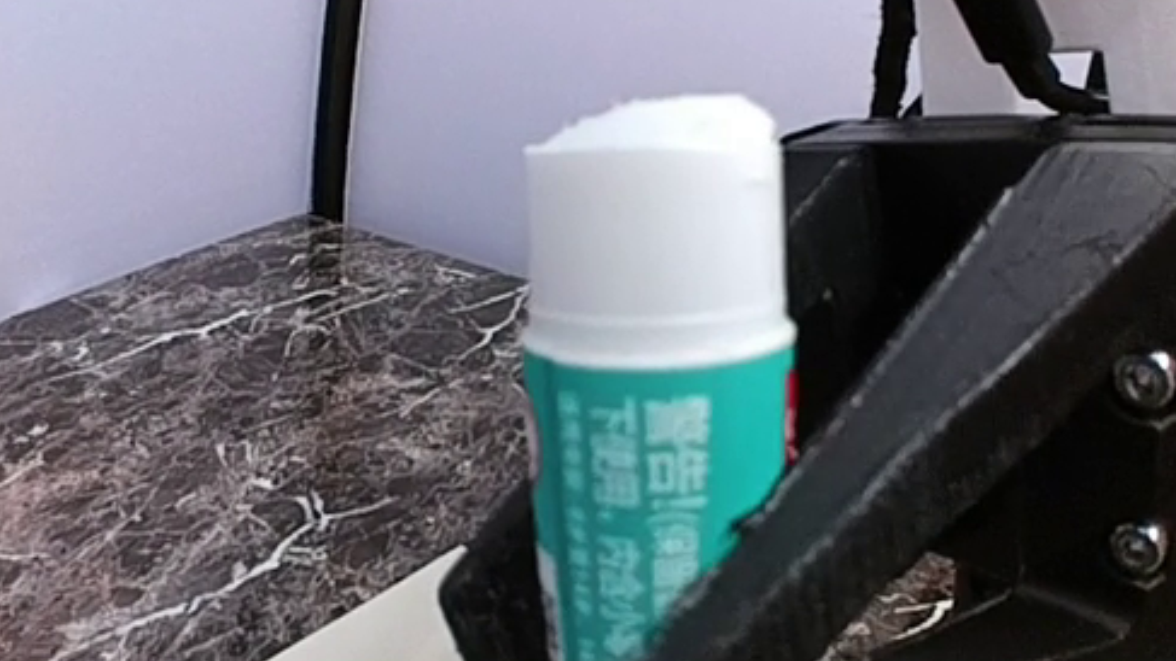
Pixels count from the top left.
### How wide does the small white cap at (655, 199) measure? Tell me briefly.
Just about 0.019 m.

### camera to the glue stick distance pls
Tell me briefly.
Somewhere near 0.061 m.

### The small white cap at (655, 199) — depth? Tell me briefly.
0.059 m or so.

